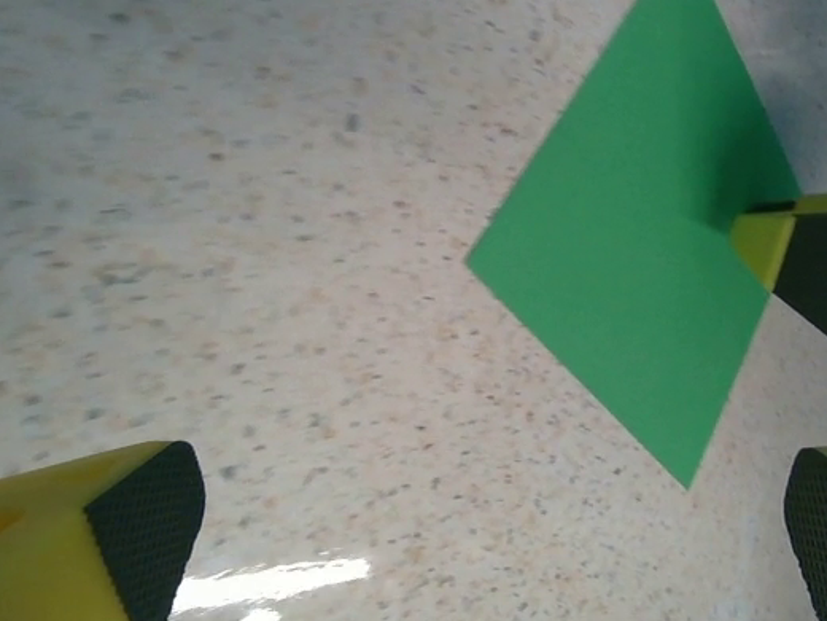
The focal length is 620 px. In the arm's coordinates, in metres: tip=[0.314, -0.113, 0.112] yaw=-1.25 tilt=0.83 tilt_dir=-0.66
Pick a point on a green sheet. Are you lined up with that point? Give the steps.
Green sheet: at (605, 249)
Where the gripper would land if it went straight down: (245, 356)
Gap right in the image ≈ 0.152 m
Gap up in the image ≈ 0.024 m
Image right, in the arm's axes = (cos(yaw), sin(yaw)) = (cos(-1.25), sin(-1.25)) = (0.315, -0.949)
Image up, in the arm's axes = (-sin(yaw), cos(yaw)) = (0.949, 0.315)
Move = gap right × image right + gap up × image up = 0.152 × (0.315, -0.949) + 0.024 × (0.949, 0.315) = (0.071, -0.137) m
New position = tip + move = (0.314, -0.113) + (0.071, -0.137) = (0.385, -0.250) m
Length of the move = √(0.071² + (-0.137)²) = 0.154 m
Lined up (within 0.02 m)? 0.154 ≥ 0.02, so no
